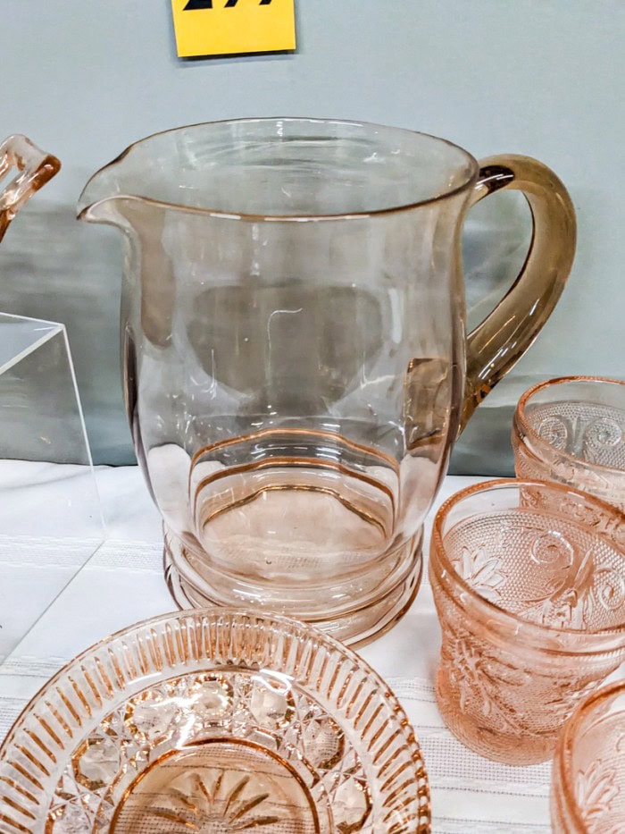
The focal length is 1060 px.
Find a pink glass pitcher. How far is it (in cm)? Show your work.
Position in the image: (308, 348)
Edges: (279, 609), (337, 122)
Span in the image = √((337 - 279)² + (609 - 122)²) = 490 px
Real span ≈ 21.3 cm
Depth = focal length · real span / span in the image = 1060 · 21.3 / 490 = 46.1 cm
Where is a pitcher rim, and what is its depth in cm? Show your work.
Position in the image: (274, 216)
Edges: (85, 184), (478, 170)
Span in the image = √((478 - 85)² + (184 - 170)²) = 393 px
Real span ≈ 14.7 cm
Depth = focal length · real span / span in the image = 1060 · 14.7 / 393 = 39.6 cm
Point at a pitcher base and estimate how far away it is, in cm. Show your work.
Position in the image: (335, 623)
Edges: (167, 585), (412, 602)
Span in the image = √((412 - 167)² + (602 - 585)²) = 246 px
Real span ≈ 10.9 cm
Depth = focal length · real span / span in the image = 1060 · 10.9 / 246 = 47.0 cm
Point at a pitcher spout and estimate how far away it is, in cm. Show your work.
Position in the image: (104, 198)
Edges: (97, 222), (116, 160)
Span in the image = √((116 - 97)² + (222 - 160)²) = 65 px
Real span ≈ 2.5 cm
Depth = focal length · real span / span in the image = 1060 · 2.5 / 65 = 40.8 cm
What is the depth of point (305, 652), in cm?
42.5
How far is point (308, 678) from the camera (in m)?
0.425
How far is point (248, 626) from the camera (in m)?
0.430
